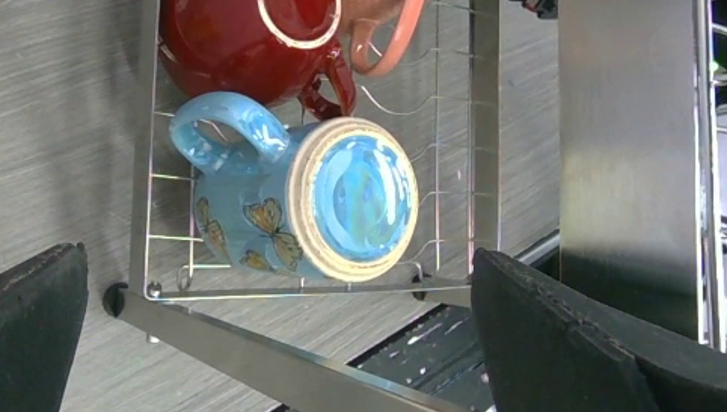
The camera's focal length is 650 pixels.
Along the camera's viewing axis, how much farther is the spot at (x=142, y=399) than the spot at (x=552, y=367)?
Roughly 13 inches.
What's the distance from my viewpoint to the spot at (x=228, y=147)?
Roughly 14 inches.
What's the 3D distance the spot at (x=228, y=147) to the spot at (x=180, y=24)?
Roughly 3 inches.
